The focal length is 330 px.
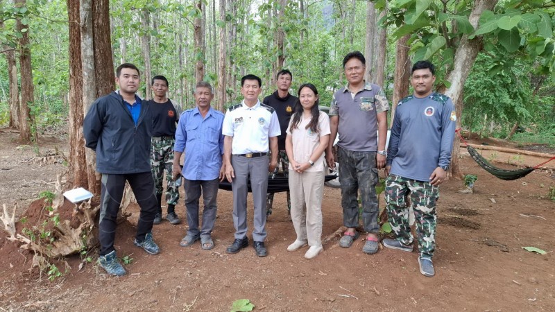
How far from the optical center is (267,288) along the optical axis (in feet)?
8.58

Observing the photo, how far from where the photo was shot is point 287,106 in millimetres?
3900

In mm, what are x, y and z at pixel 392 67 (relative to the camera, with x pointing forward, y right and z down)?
(19016, 6608, -5091)

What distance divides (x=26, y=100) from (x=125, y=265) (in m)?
9.71

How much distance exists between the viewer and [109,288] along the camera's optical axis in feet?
8.52

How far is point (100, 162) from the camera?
273cm

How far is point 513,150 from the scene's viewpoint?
969 cm

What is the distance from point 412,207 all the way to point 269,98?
2051 millimetres

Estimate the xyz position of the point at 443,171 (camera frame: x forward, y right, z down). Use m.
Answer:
(2.70, 1.36, 0.13)

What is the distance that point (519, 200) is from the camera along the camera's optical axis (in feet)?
19.5

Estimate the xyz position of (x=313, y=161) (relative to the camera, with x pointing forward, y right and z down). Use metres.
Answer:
(2.95, 0.32, 0.05)

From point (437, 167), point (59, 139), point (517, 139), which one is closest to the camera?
point (437, 167)

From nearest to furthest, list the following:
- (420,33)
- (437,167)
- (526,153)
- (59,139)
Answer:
1. (437,167)
2. (420,33)
3. (526,153)
4. (59,139)

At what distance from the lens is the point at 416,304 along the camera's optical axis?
243 centimetres

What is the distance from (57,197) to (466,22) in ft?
12.6

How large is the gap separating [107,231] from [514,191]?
7.32 metres

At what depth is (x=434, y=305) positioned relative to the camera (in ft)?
7.93

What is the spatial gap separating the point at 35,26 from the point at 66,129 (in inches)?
356

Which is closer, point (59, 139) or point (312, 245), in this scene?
point (312, 245)

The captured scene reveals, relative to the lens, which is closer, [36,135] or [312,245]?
[312,245]

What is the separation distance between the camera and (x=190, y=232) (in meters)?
3.38

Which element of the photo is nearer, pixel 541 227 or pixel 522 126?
pixel 541 227

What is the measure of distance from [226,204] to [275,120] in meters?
2.35
